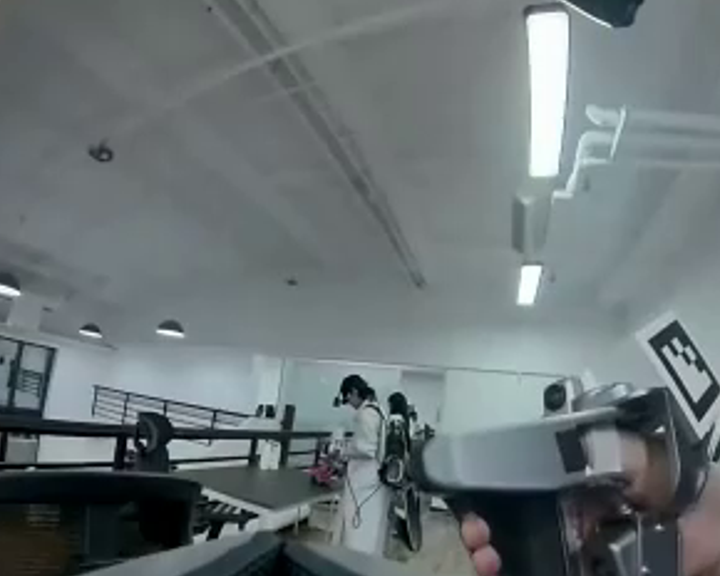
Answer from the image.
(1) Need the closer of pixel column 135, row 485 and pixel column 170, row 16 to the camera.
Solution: Pixel column 135, row 485 is closer to the camera.
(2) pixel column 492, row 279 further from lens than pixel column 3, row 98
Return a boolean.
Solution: True
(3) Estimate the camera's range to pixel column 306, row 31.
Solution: About 6.9 feet from the camera.
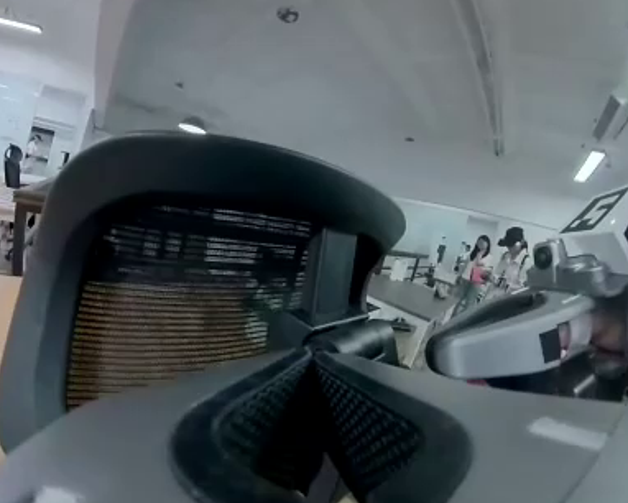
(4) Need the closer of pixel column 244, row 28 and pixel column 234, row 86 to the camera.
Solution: Pixel column 244, row 28 is closer to the camera.
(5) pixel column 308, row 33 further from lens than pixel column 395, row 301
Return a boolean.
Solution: True
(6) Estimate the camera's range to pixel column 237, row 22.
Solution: About 7.9 feet from the camera.
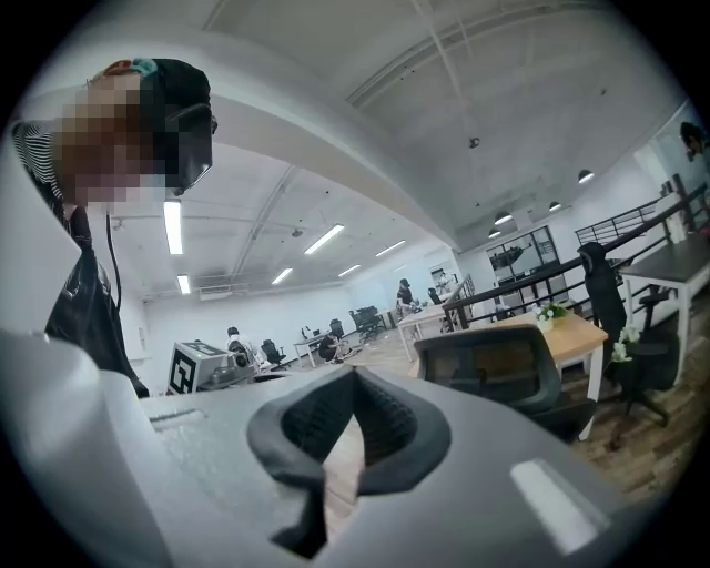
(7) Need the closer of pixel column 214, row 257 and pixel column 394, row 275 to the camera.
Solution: Pixel column 214, row 257 is closer to the camera.
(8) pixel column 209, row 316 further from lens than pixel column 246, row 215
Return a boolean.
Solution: True
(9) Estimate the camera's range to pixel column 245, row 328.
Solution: About 15.9 feet from the camera.
